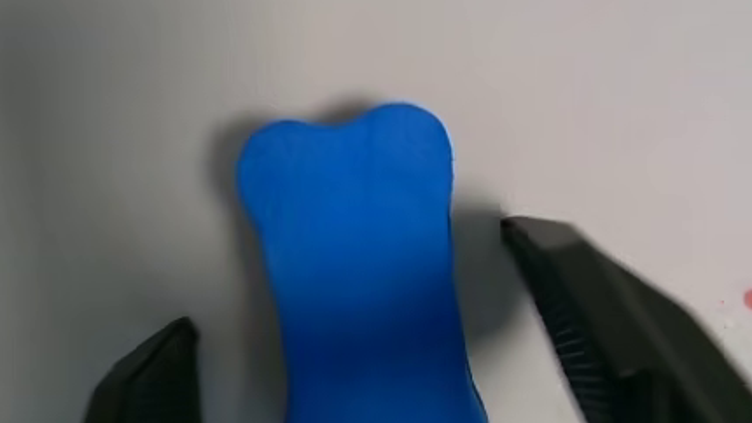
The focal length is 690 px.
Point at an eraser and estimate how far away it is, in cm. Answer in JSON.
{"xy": [366, 334], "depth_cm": 12.6}
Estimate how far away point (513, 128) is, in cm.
14.2
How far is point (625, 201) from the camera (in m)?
0.14
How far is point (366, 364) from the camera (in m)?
0.13
